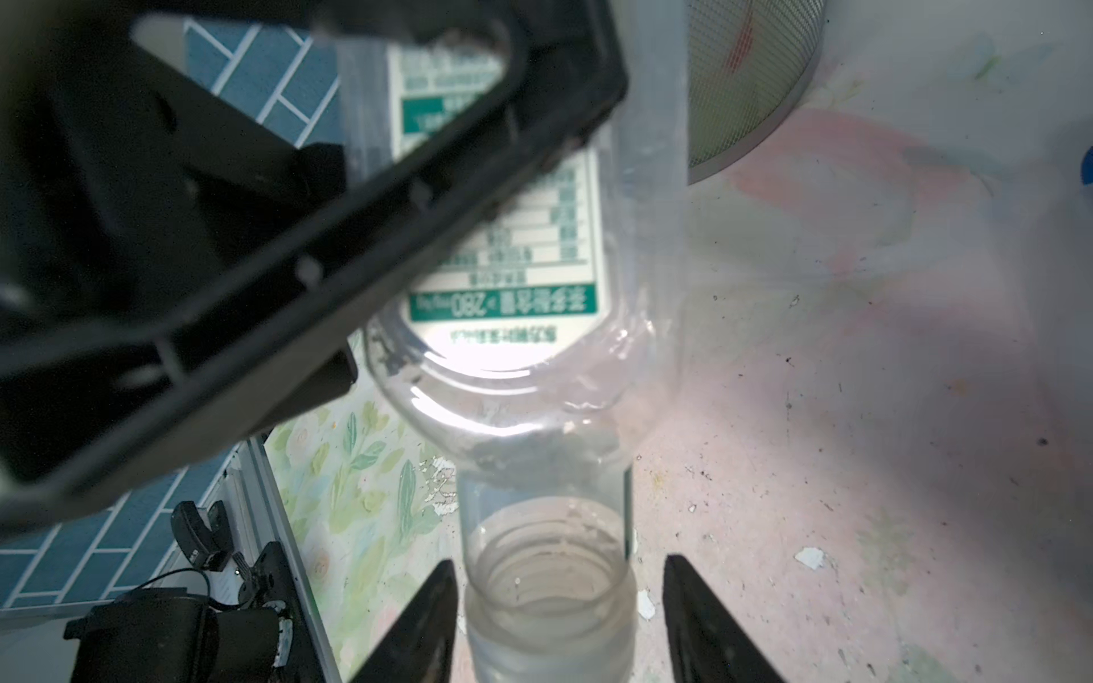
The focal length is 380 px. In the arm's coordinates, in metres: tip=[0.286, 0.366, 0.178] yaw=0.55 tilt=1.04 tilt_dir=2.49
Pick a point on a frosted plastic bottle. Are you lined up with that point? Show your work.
Frosted plastic bottle: at (521, 354)
Spot straight below the gripper: (702, 571)
Offset right in the image ≈ 0.024 m (measured in the arm's xy plane; from this camera angle, the point appears left of the landing spot)
Offset up in the image ≈ 0.030 m
Image right, in the arm's axes = (cos(yaw), sin(yaw)) = (cos(0.55), sin(0.55)) = (0.853, 0.523)
Image up, in the arm's axes = (-sin(yaw), cos(yaw)) = (-0.523, 0.853)
Move = offset right × image right + offset up × image up = 0.024 × (0.853, 0.523) + 0.030 × (-0.523, 0.853) = (0.005, 0.038) m
Target = tip + move = (0.286, 0.366) + (0.005, 0.038) = (0.291, 0.404) m
Length of the move = √(0.005² + 0.038²) = 0.038 m
Lined up (within 0.02 m)? 0.038 ≥ 0.02, so no
